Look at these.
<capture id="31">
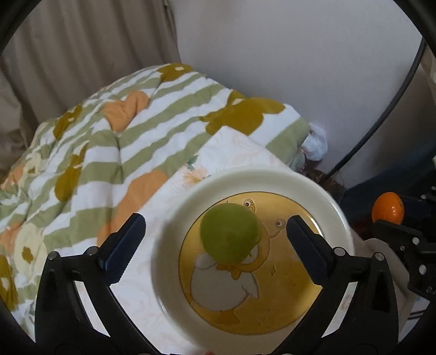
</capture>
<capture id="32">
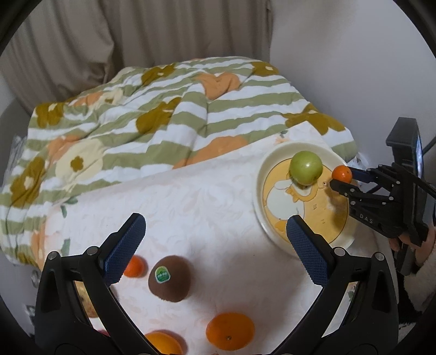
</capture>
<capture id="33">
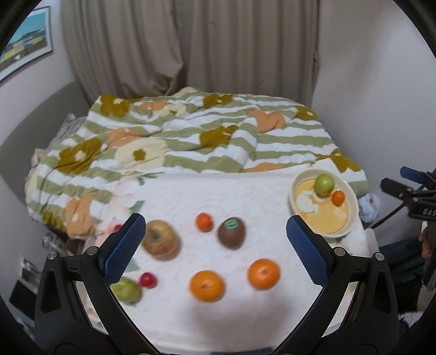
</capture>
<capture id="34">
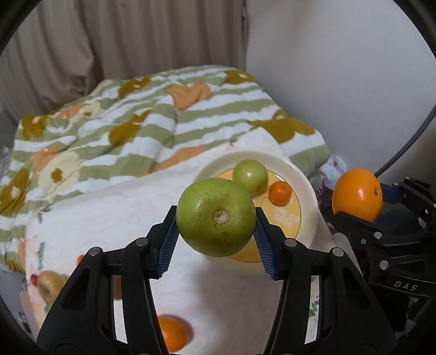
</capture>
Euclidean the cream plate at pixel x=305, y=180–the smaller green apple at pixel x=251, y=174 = 3.8 in
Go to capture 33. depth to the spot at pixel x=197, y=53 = 42.7 in
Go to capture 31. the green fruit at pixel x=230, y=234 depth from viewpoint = 5.0 in
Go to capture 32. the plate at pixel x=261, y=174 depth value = 9.8 in
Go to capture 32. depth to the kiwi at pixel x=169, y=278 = 6.2 in
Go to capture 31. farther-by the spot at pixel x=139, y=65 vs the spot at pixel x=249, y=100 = 20.8 in
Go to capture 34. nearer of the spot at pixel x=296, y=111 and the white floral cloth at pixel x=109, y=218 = the white floral cloth at pixel x=109, y=218
